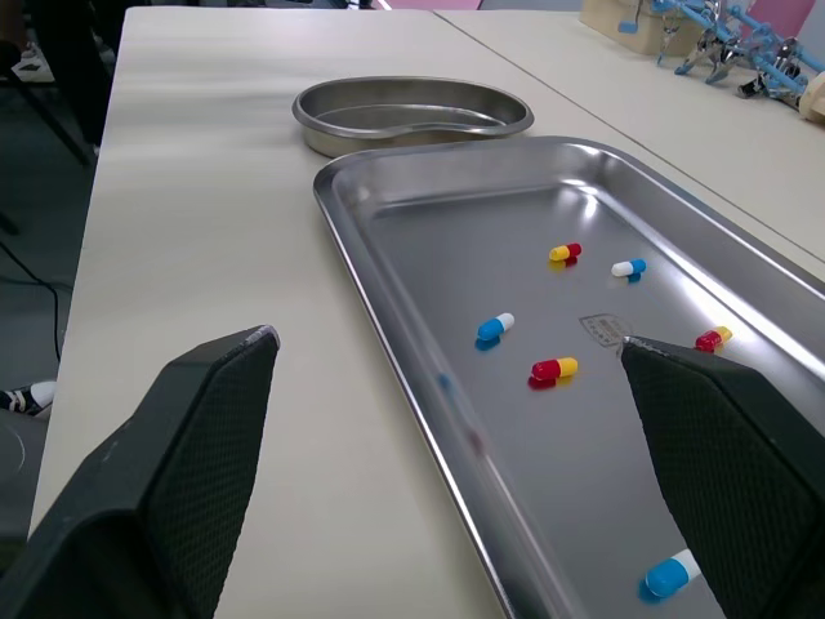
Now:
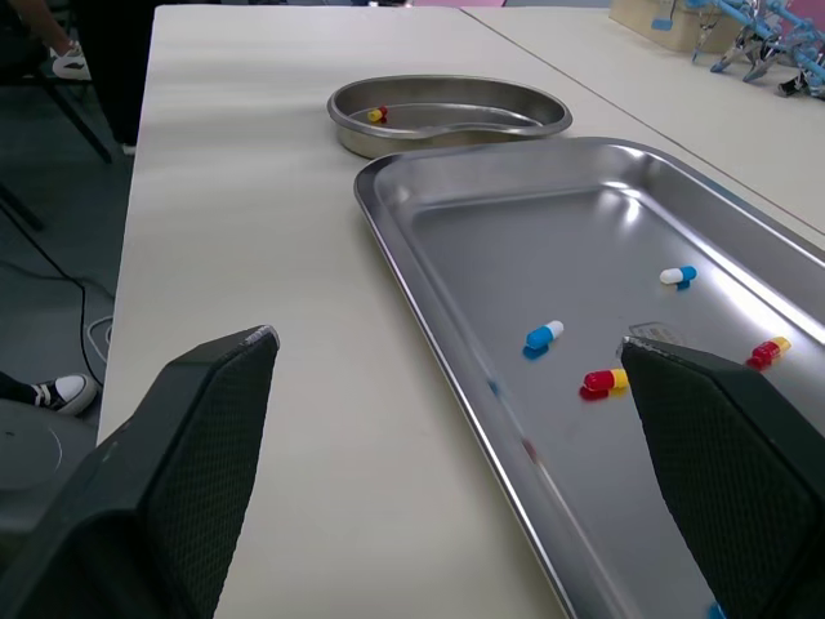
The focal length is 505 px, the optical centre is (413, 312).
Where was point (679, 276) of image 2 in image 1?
[630, 269]
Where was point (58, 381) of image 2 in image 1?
[33, 386]
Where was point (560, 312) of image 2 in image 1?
[511, 305]
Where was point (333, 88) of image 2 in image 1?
[299, 89]
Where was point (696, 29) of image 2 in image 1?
[661, 32]
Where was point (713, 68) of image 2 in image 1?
[677, 71]
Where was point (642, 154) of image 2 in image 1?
[598, 152]
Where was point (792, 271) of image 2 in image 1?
[738, 264]
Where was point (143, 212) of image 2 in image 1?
[104, 212]
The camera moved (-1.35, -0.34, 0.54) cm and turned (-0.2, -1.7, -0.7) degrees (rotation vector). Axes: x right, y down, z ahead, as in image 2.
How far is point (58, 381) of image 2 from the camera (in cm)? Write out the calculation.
Match in image 1: (33, 386)
Lens distortion: small
With the camera's turn undone = (33, 386) rotated by (0.2, 1.7, 0.7) degrees = (55, 378)
Shift in x = 55 − 58 = -3 px, too small to triangulate
Estimated depth ≈ 103.8 cm
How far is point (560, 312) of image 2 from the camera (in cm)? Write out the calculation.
Match in image 1: (511, 305)
Lens distortion: small
With the camera's turn undone = (511, 305) rotated by (0.2, 1.7, 0.7) degrees = (527, 304)
Shift in x = 527 − 560 = -33 px
Pixels from centre = 527 − 413 = 114 px
Depth = (focal length × move right − pixels from centre × move ahead) / shift = (505 × (-1.35) − 114 × 0.54) / (-33) = (-681.75 − 61.56) / (-33) = -743.31 / (-33) = 22.5 cm
